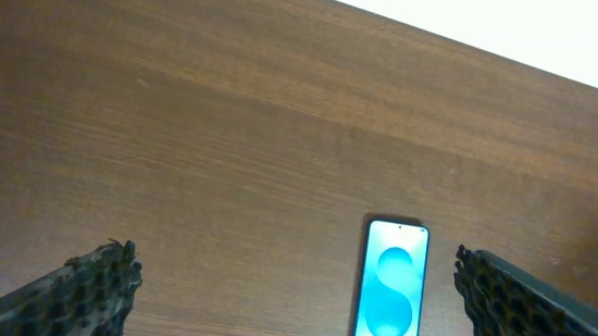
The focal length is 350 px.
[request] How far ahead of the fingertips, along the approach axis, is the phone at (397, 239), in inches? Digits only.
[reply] 9.8
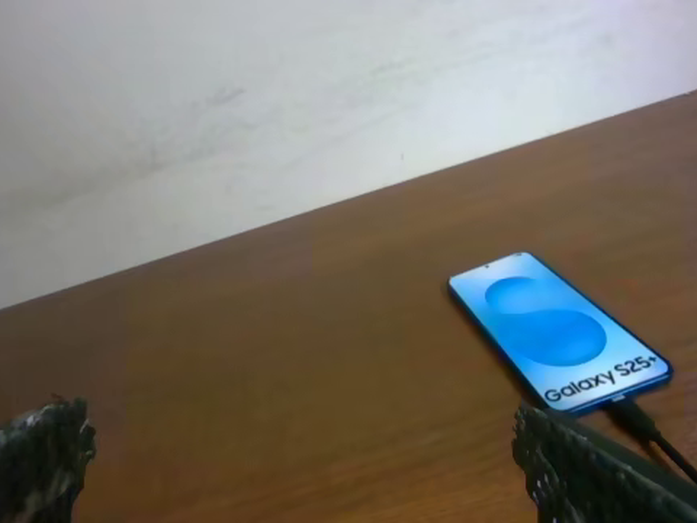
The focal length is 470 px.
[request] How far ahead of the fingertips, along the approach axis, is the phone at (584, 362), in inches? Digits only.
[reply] 6.5
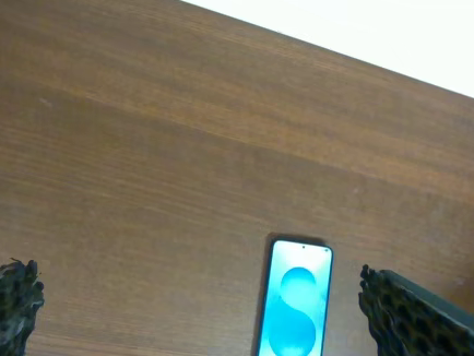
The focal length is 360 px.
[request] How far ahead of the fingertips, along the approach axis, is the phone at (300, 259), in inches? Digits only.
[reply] 9.8
